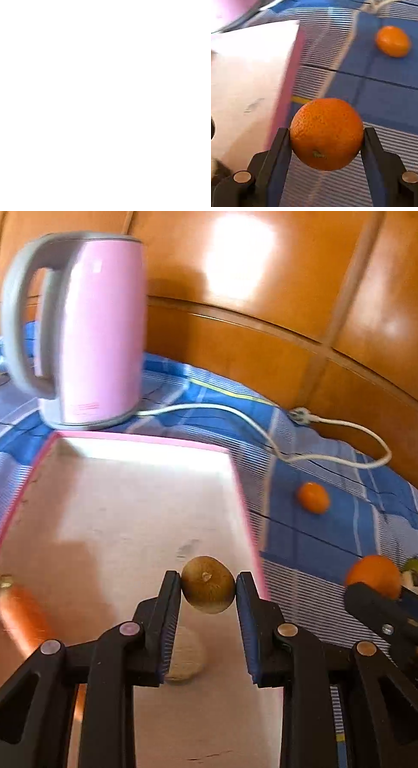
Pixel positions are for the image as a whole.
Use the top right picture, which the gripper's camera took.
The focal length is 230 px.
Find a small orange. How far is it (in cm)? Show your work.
Position in the image: (392, 41)
Edge pixels: (377, 31), (408, 51)
Span in the image = sqrt((408 - 377)^2 + (51 - 31)^2) = 37 px
Physical span ≈ 4.1 cm
Depth = focal length * physical span / span in the image = 230 * 4.1 / 37 = 25.5 cm
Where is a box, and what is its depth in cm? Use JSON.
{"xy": [255, 42], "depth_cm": 30.6}
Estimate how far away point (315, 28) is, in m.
0.315
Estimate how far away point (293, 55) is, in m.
0.249
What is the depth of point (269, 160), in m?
0.088
